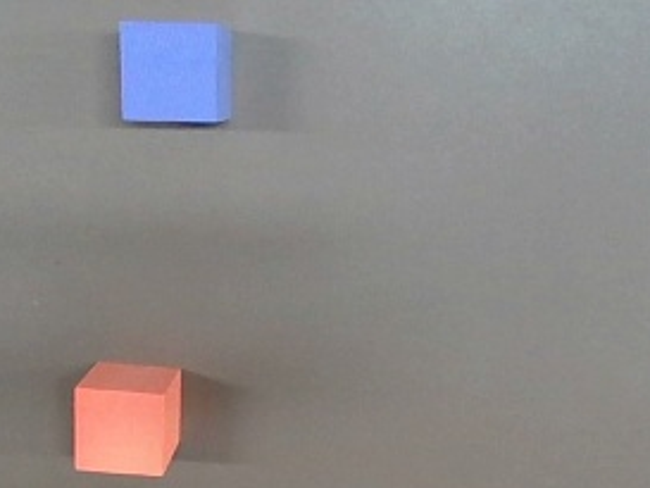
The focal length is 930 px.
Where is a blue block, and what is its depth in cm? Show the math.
Location: (177, 63)
Edges: (122, 72), (229, 72)
Span in the image = 229 - 122 = 107 px
Actual span ≈ 6.6 cm
Distance from the camera = focal length × actual span / span in the image = 930 × 6.6 / 107 = 57.4 cm
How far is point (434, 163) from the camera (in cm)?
63.0
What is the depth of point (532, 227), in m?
0.637
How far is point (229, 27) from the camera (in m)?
0.614
